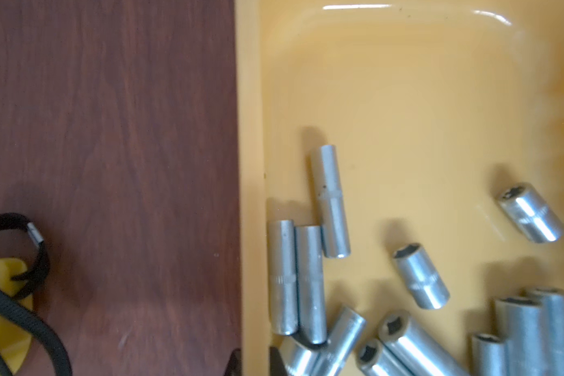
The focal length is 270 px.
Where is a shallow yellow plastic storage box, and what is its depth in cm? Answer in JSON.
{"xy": [466, 66], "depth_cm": 14.0}
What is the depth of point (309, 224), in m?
0.13
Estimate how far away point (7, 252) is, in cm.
13.1
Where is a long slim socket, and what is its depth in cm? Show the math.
Position in the image: (325, 176)
Opposite edges: (321, 146), (338, 257)
Apparent size = √((338 − 321)² + (257 − 146)²) = 112 px
True size ≈ 4.9 cm
Distance = focal length × true size / apparent size = 270 × 4.9 / 112 = 11.8 cm
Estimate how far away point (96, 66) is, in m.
0.14
